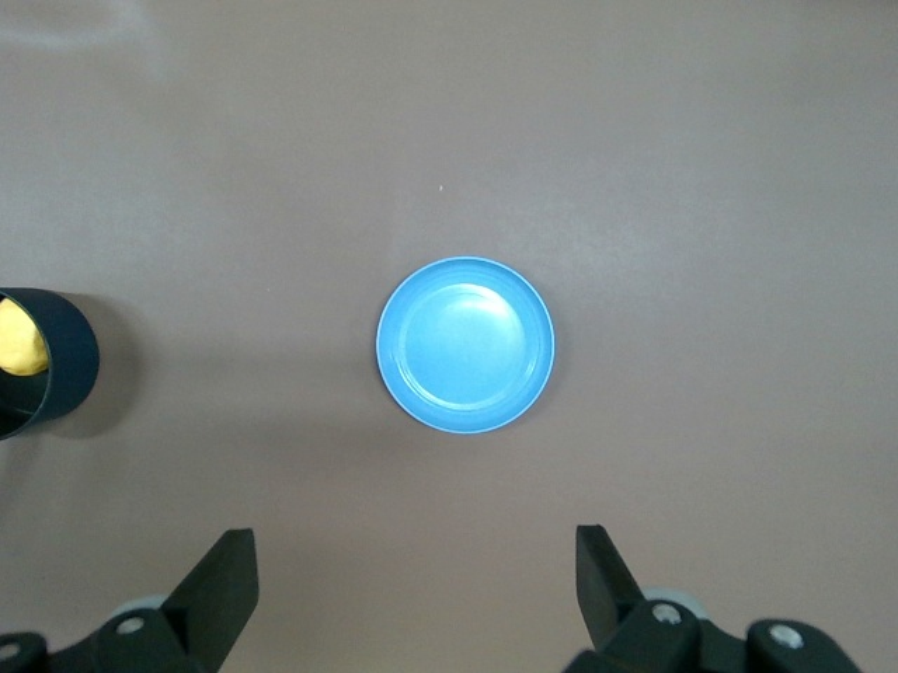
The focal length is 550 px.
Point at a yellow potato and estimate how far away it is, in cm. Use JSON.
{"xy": [23, 351], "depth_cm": 59.9}
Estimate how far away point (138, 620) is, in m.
0.105
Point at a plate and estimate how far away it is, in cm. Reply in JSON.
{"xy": [466, 335], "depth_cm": 61.5}
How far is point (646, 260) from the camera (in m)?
0.606
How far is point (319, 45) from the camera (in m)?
0.600
